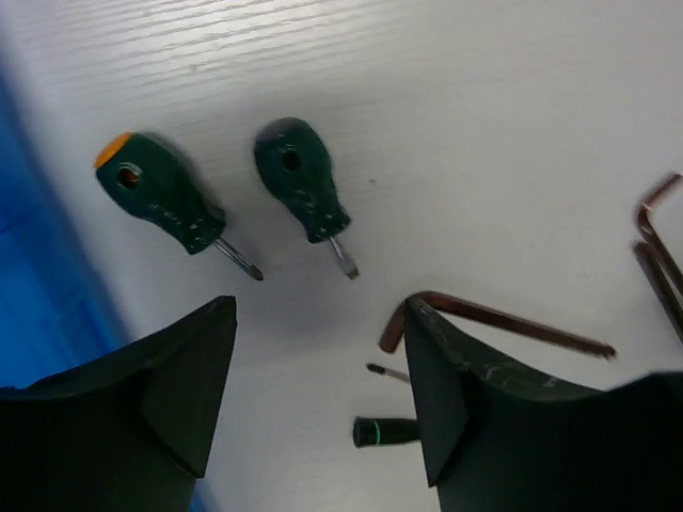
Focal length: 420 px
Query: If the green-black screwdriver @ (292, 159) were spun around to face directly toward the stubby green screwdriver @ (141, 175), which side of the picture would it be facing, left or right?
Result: left
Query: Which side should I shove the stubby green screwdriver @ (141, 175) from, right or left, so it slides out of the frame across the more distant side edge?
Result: left
